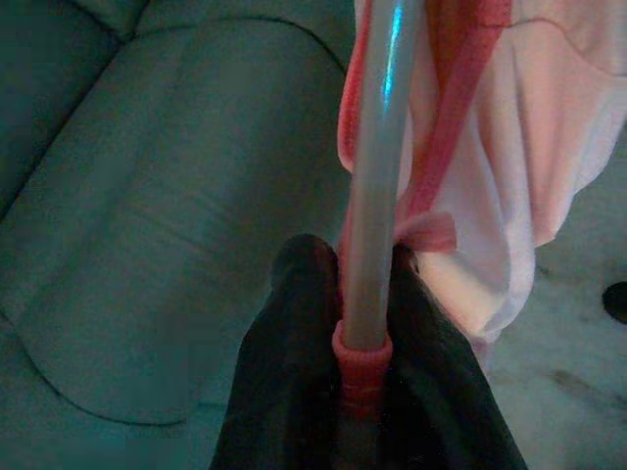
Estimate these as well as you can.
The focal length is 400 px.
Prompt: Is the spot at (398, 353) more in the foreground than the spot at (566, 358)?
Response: Yep.

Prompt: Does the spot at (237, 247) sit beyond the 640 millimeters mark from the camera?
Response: Nope.

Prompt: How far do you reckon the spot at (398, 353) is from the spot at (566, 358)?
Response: 680 millimeters.

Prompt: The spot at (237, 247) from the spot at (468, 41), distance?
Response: 408 millimeters.

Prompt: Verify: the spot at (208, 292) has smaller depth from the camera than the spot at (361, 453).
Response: Nope.

